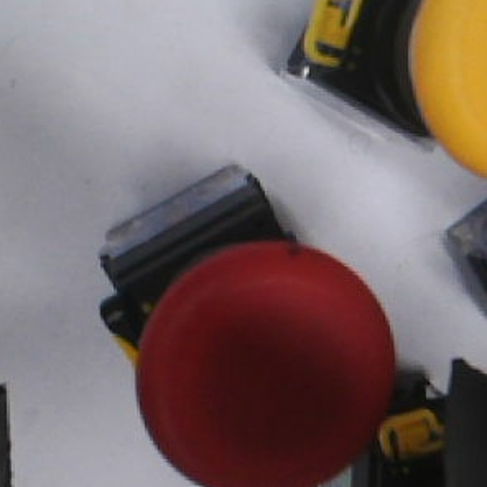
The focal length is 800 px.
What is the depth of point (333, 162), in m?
0.190
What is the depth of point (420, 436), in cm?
16.9
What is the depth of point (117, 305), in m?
0.147
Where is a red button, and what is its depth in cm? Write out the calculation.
Location: (267, 364)
Edge pixels: (139, 370), (394, 370)
Size in the image = 394 − 139 = 255 px
Real size ≈ 3.8 cm
Depth = focal length × real size / size in the image = 800 × 3.8 / 255 = 11.9 cm
